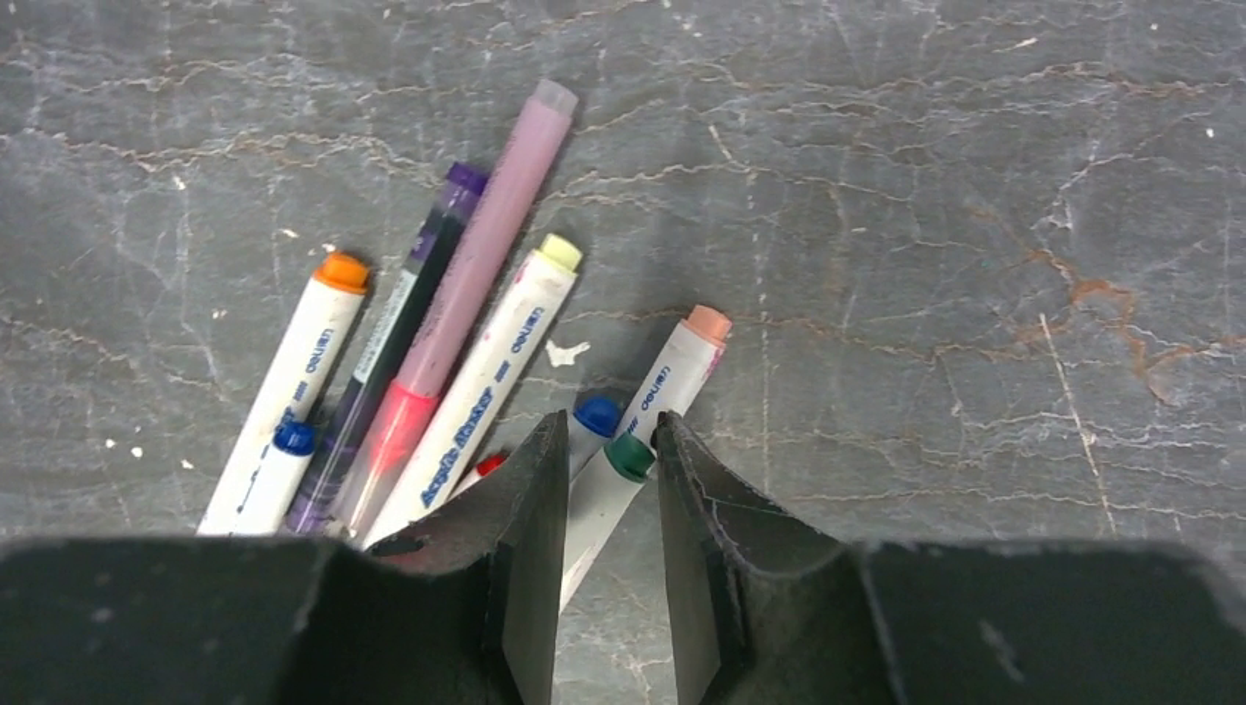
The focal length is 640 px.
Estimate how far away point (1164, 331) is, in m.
0.16
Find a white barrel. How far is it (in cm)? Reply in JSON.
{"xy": [322, 319], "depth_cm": 15.2}
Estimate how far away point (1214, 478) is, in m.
0.17
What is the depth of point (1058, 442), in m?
0.17
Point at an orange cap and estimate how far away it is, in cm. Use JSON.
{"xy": [344, 272], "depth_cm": 15.2}
